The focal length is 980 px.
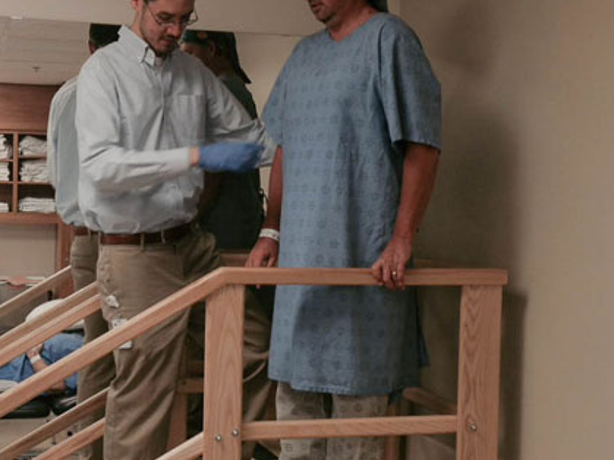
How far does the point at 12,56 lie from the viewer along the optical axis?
291 cm

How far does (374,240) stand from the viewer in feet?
8.03

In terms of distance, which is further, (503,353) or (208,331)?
(503,353)

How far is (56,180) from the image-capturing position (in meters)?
2.97

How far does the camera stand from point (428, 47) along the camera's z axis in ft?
10.2

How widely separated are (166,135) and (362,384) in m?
0.89

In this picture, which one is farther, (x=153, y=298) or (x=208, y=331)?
(x=153, y=298)

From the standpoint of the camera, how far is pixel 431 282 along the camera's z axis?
236 cm

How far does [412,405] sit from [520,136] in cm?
98

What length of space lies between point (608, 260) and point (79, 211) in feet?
4.98

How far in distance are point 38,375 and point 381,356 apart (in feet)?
2.73

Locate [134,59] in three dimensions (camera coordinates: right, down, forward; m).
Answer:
(-0.47, -0.46, 2.66)

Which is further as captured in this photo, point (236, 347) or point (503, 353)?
point (503, 353)

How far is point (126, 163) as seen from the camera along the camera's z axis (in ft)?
8.14

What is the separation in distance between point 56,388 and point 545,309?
1.55m

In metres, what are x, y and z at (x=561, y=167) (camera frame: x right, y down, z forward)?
(0.60, -0.15, 2.39)

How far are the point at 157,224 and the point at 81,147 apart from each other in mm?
288

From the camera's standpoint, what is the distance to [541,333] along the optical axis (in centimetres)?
245

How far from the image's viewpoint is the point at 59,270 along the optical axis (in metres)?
3.05

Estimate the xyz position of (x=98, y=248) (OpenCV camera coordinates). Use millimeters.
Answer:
(-610, 53, 2849)

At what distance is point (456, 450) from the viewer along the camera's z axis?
2.49m
